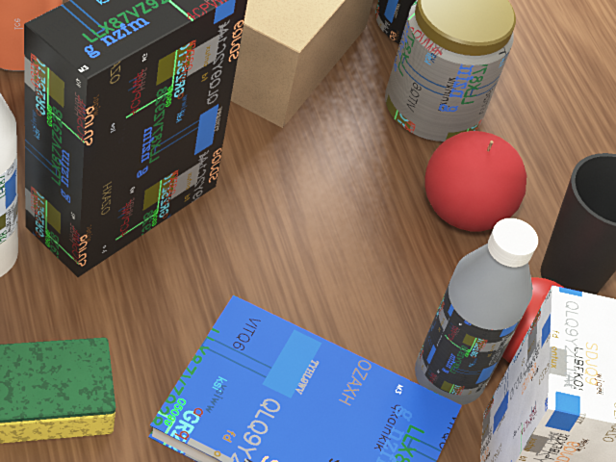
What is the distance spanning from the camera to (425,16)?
3.411 ft

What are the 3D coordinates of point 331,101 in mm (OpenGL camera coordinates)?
(20, 112, -1130)

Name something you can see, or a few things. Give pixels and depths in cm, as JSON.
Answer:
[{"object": "cup", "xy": [584, 232], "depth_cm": 96.6}, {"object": "book", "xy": [295, 400], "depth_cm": 91.9}]

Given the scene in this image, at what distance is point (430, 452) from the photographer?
911 millimetres

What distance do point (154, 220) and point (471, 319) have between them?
27.1cm

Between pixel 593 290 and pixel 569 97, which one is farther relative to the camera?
pixel 569 97

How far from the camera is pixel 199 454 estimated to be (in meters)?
0.890

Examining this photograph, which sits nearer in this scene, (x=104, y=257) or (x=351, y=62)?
(x=104, y=257)

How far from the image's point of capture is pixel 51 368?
0.883 meters

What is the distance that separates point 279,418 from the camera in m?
0.908

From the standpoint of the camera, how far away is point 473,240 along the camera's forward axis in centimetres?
106.0

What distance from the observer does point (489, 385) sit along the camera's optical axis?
3.198ft

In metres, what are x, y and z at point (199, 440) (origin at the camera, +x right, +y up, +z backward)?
(-0.074, -0.143, -0.887)

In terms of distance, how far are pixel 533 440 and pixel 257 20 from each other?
0.425m

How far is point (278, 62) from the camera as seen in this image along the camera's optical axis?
1.049 metres

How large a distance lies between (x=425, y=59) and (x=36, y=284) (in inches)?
14.07

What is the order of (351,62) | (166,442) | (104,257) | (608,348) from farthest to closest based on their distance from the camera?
(351,62)
(104,257)
(166,442)
(608,348)

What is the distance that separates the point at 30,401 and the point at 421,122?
16.54 inches
